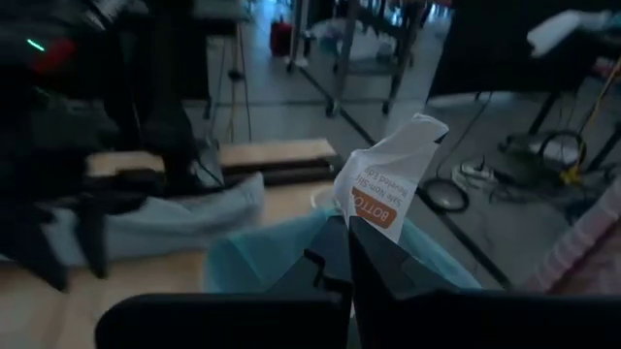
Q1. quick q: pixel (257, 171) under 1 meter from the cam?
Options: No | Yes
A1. Yes

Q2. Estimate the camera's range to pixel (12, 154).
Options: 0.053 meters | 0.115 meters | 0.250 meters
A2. 0.250 meters

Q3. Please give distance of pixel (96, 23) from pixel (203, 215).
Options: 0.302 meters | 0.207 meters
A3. 0.302 meters

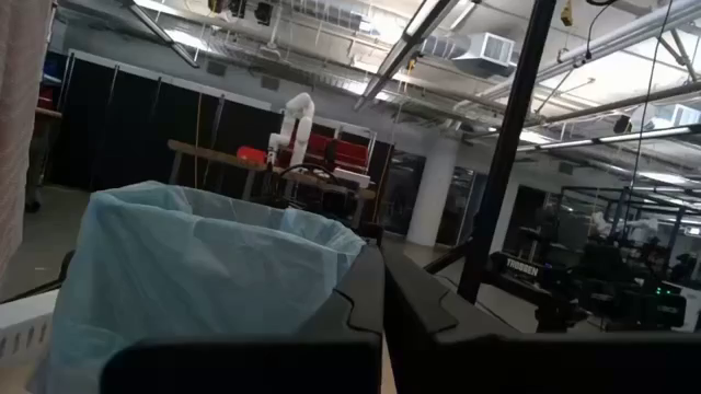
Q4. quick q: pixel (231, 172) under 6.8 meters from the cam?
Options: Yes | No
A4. Yes

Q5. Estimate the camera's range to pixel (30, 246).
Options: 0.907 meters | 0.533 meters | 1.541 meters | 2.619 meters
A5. 2.619 meters

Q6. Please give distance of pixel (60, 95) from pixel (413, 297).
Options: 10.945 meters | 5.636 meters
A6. 5.636 meters

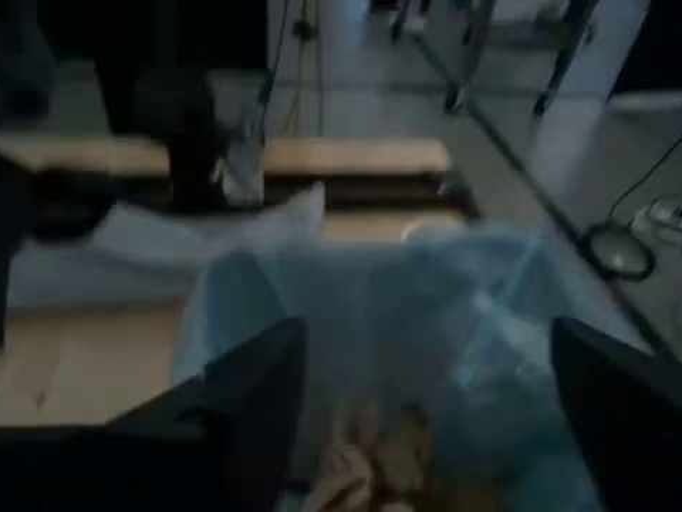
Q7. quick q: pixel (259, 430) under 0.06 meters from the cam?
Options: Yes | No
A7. No

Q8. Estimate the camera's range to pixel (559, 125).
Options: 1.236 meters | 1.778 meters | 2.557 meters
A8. 2.557 meters

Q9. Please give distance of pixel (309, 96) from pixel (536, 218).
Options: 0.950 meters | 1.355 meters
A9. 1.355 meters

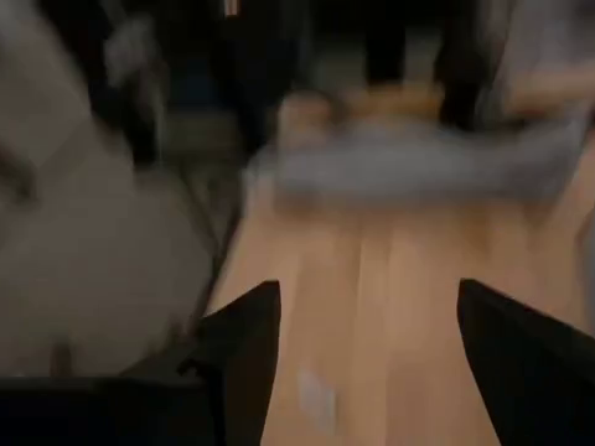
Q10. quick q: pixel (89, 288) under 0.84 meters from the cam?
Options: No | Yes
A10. No

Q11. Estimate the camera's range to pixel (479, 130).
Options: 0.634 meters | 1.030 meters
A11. 0.634 meters

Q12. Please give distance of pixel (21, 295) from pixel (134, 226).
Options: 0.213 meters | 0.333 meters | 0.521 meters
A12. 0.521 meters

